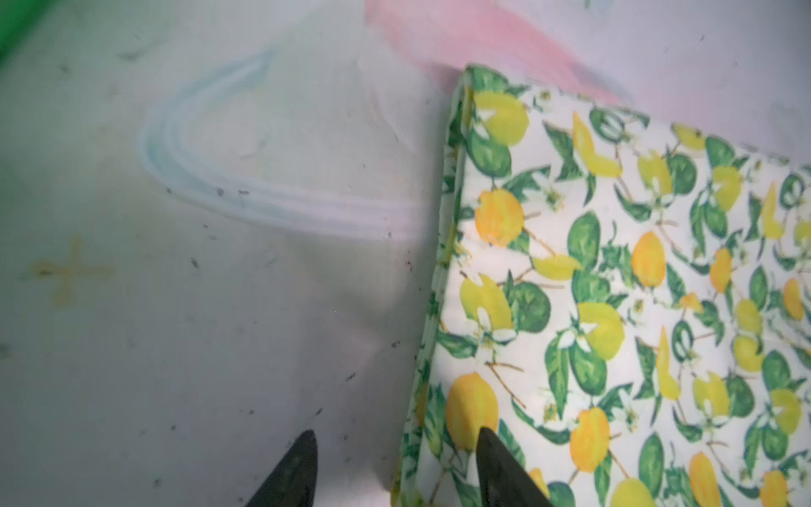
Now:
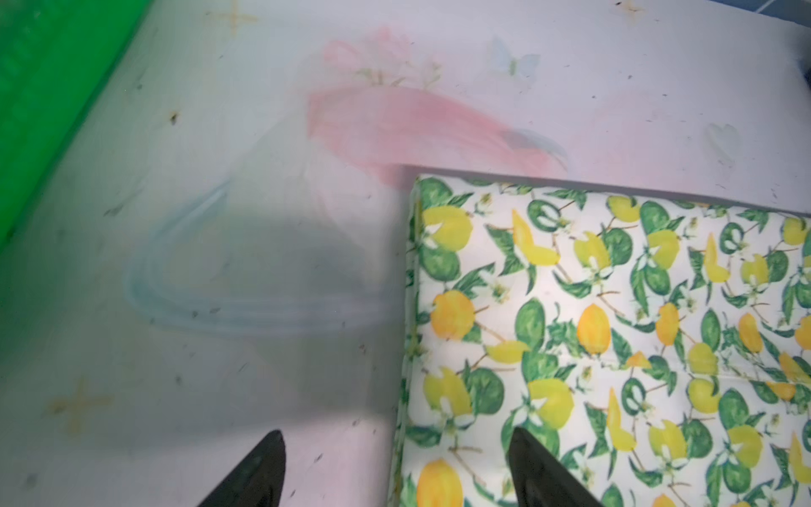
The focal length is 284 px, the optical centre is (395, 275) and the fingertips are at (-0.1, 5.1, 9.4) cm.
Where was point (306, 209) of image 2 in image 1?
[357, 101]
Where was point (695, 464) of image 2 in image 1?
[735, 423]
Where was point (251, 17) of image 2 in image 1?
out of view
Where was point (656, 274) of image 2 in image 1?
[715, 215]
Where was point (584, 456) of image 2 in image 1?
[629, 397]
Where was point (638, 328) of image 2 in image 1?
[693, 268]
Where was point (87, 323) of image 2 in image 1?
[88, 179]
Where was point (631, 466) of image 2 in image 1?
[674, 416]
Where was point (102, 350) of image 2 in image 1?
[103, 214]
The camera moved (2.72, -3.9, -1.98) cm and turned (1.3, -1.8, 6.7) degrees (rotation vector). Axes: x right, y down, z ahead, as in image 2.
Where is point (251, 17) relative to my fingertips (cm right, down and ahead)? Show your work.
In image 1: out of view, so can't triangulate
Depth by eye ≈ 18.4 cm
Right of the camera ≈ -9.3 cm
Down from the camera ≈ -15.7 cm
From the fingertips = (right, down, depth) - fingertips = (-9.3, -15.7, 18.4) - (-0.1, 5.1, 9.4) = (-9.2, -20.8, 9.0) cm
If I closed now, would that point be between the fingertips? no
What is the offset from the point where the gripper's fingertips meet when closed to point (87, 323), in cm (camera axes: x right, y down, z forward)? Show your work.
In image 1: (88, 179)
Lens distortion: small, but non-square pixels can throw off triangulation
Depth by eye ≈ 13.3 cm
Right of the camera ≈ -14.4 cm
Down from the camera ≈ 2.0 cm
From the fingertips = (right, down, depth) - fingertips = (-14.4, 2.0, 13.3) - (-0.1, 5.1, 9.4) = (-14.3, -3.1, 3.9) cm
If I closed now, would that point be between the fingertips? no
